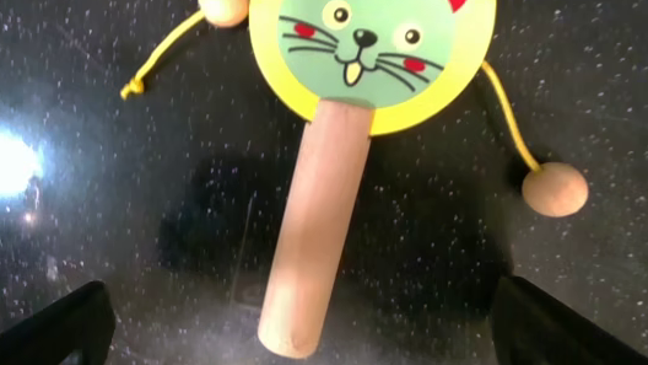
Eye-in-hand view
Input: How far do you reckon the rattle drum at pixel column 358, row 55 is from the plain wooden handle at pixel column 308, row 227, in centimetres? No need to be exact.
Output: 4 cm
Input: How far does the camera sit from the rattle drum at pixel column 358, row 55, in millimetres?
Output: 81 mm
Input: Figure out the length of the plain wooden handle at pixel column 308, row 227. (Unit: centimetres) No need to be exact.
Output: 6 cm
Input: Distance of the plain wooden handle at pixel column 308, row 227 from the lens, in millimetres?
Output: 85 mm
